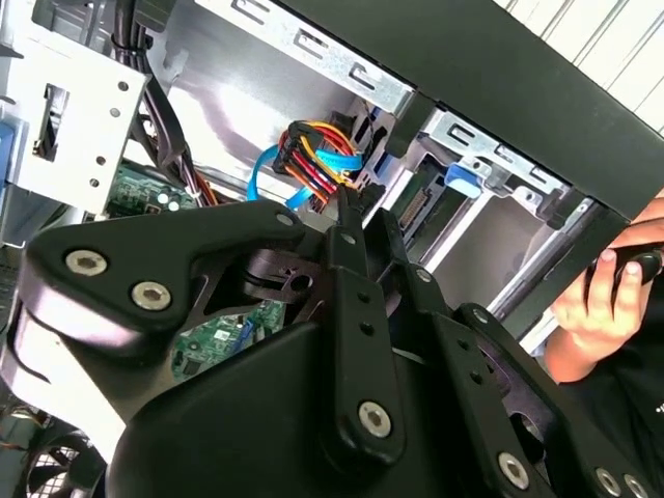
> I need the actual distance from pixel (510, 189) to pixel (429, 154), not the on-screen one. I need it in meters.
Roughly 0.043 m
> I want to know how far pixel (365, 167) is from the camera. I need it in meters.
Roughly 0.242 m
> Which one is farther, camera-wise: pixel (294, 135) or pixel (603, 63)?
Pixel (603, 63)
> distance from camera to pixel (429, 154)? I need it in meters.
Roughly 0.197 m
